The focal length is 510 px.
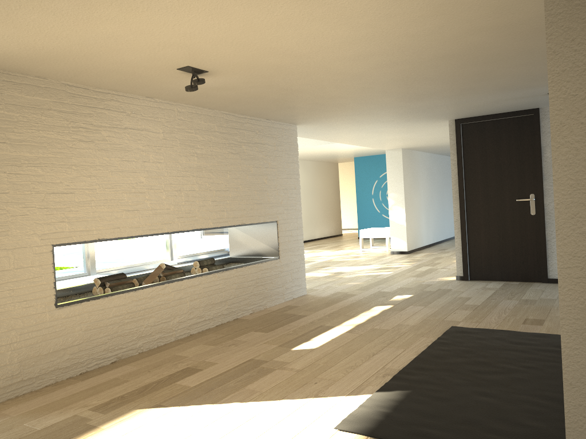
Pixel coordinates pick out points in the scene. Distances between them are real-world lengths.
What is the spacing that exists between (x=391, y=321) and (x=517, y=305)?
1.26 m

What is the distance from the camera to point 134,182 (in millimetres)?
3831

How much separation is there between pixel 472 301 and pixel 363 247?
5.51 meters

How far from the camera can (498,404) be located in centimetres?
247

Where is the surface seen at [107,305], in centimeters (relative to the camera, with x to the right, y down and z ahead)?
(-131, 65, 358)

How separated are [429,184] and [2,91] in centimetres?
886

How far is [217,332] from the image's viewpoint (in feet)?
14.1

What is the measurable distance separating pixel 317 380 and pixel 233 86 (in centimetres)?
217

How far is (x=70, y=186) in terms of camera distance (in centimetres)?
338

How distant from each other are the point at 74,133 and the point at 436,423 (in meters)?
2.83

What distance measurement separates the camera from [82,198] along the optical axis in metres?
3.45

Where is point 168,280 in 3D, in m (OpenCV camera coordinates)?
(-1.00, 0.55, 4.10)

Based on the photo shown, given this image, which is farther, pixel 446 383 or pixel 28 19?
pixel 446 383

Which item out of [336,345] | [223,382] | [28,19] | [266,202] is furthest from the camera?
[266,202]

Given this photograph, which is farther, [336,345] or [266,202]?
[266,202]

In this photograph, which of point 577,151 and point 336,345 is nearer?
point 577,151

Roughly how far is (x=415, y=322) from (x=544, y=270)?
7.45 ft

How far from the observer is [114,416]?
2.65 metres

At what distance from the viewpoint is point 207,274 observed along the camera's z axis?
4478mm

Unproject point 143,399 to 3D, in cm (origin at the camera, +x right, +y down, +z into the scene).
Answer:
(-84, 105, 286)

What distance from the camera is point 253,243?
18.4 ft

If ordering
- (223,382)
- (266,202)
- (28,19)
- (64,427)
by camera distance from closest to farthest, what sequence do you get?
(28,19) → (64,427) → (223,382) → (266,202)

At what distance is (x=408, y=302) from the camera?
5060 millimetres
